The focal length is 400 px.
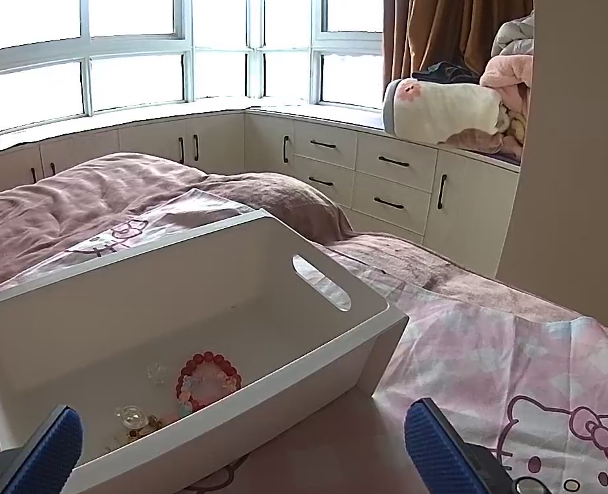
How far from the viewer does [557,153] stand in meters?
0.808

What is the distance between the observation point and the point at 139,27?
6.617 feet

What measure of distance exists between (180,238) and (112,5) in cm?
226.7

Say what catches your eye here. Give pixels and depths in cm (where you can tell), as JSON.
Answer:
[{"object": "red bracelet", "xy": [209, 371]}, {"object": "pink Hello Kitty cover", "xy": [571, 442], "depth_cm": 26.9}]

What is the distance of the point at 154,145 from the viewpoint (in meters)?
1.700

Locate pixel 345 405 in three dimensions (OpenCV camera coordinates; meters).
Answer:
(0.039, 0.137, 0.333)

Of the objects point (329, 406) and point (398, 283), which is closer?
point (329, 406)

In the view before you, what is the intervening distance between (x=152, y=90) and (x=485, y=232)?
2.043m

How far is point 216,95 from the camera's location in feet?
8.551

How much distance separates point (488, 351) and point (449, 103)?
112.2cm

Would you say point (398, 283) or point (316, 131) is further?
point (316, 131)

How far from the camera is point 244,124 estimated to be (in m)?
2.033

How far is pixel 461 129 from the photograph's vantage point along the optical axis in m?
1.272

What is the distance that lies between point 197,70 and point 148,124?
3.266 ft

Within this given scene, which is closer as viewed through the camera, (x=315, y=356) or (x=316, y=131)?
(x=315, y=356)

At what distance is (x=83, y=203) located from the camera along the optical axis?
0.742m

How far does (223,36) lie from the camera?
246.9 centimetres

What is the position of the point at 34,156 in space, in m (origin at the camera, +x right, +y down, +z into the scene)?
(-1.046, -0.394, 1.301)
